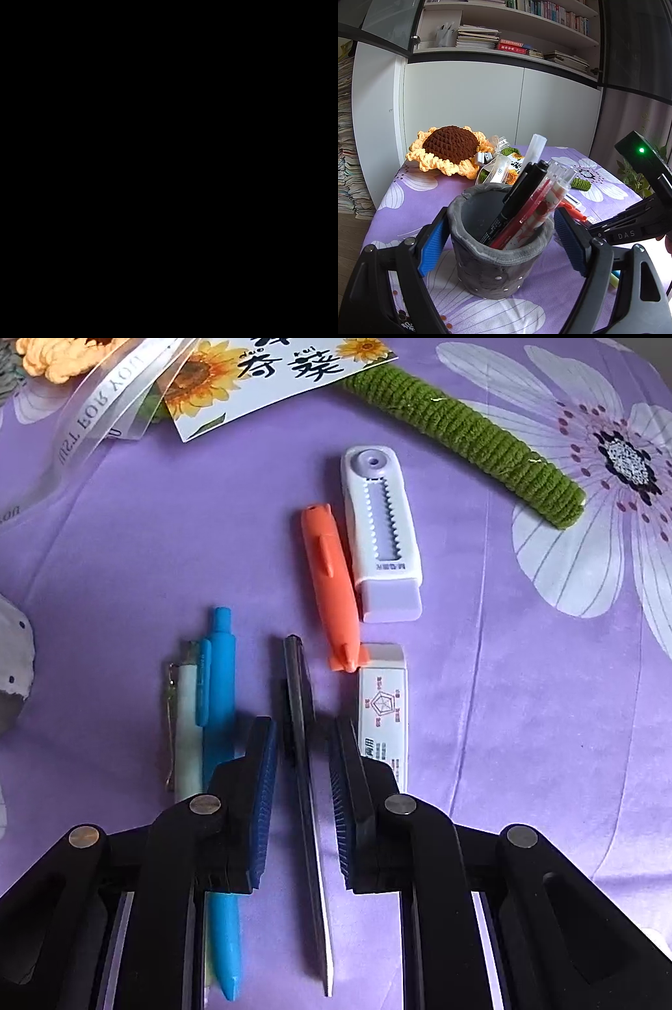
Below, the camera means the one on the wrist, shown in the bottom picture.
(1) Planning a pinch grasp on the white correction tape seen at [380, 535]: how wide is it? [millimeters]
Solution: about 24 mm
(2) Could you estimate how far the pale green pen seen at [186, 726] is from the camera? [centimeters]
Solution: about 12 cm
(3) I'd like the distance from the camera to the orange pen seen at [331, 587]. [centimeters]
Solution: about 13 cm
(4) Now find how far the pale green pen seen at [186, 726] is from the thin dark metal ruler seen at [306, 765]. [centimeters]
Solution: about 4 cm
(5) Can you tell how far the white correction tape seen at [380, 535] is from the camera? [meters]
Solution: about 0.14 m
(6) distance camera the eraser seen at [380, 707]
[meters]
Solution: about 0.12 m
